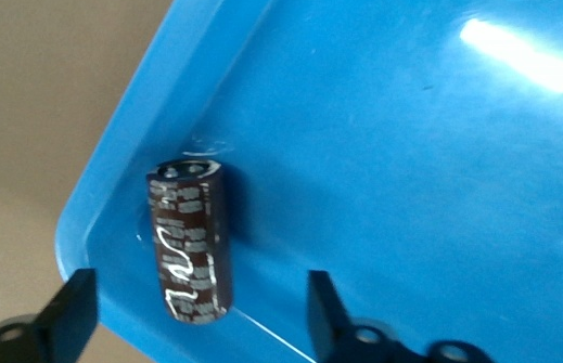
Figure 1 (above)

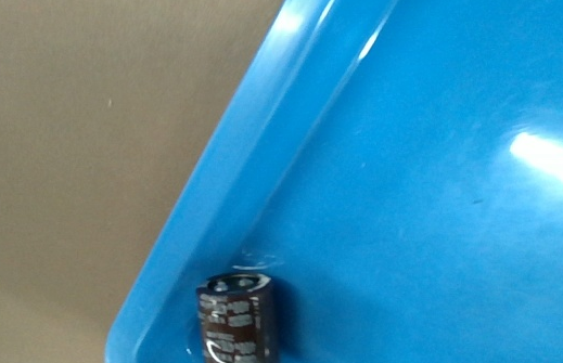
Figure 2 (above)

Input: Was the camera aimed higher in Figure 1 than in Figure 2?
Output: no
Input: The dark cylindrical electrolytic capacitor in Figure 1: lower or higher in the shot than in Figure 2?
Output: higher
